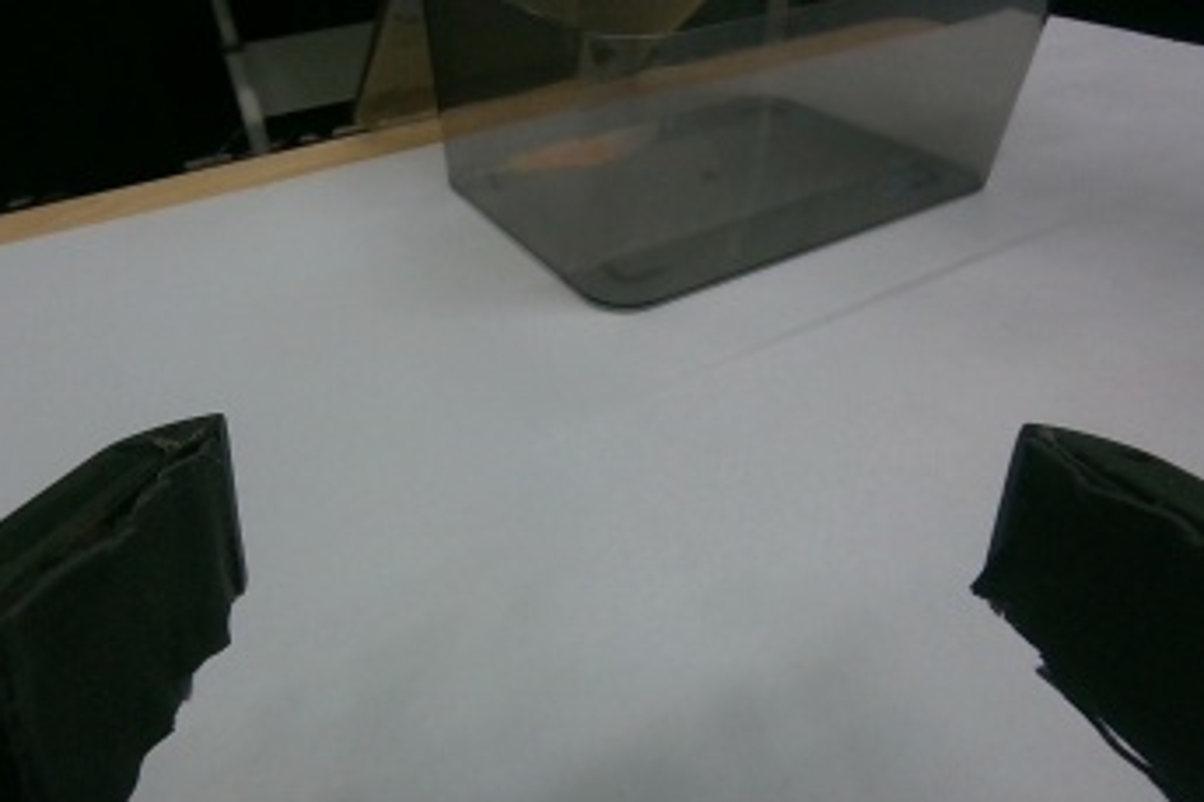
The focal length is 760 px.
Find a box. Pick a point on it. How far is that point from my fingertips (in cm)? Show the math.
Where the fingertips would meet: at (607, 471), depth: about 11.4 cm
Box: at (687, 134), depth: about 25.8 cm
Forward = object depth - fingertip depth = 25.8 - 11.4 = 14.4 cm
Right of the fingertips: about 4.0 cm
Down from the fingertips: about -10.5 cm
Total distance = sqrt(forward^2 + right^2 + down^2) = sqrt(14.4^2 + 4.0^2 + (-10.5)^2) = 18.3 cm
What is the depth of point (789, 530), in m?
0.208
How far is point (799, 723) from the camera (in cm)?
16.7
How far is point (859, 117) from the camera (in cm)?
29.2
